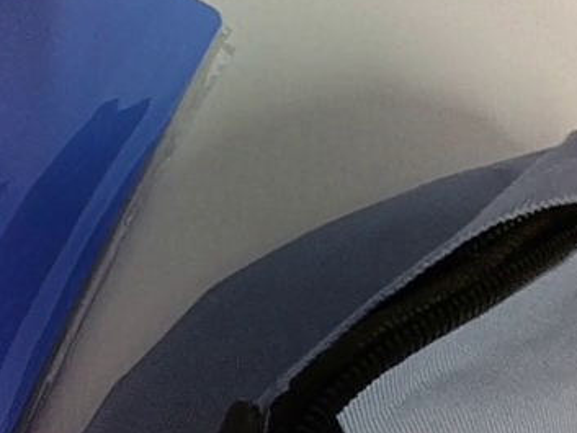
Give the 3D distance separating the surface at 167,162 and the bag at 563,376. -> 14.7 cm
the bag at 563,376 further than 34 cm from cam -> no
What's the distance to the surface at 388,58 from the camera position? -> 19.5 cm
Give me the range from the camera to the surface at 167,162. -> 16.8 cm
